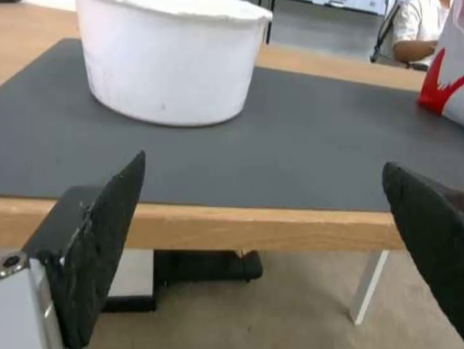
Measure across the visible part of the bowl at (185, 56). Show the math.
Real size ≈ 19.0 cm
Opposite edges: (78, 27), (252, 74)
Size in pixels = √((252 - 78)² + (74 - 27)²) = 180 px
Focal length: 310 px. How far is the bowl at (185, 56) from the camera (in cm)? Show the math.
Depth = focal length · real size / size in pixels = 310 · 19.0 / 180 = 32.7 cm
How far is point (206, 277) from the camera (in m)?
1.25
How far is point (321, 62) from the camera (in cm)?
78.8
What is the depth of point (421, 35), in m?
2.03
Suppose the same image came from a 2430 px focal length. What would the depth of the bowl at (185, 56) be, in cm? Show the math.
Depth = focal length · real size / size in pixels = 2430 · 19.0 / 180 = 256.5 cm
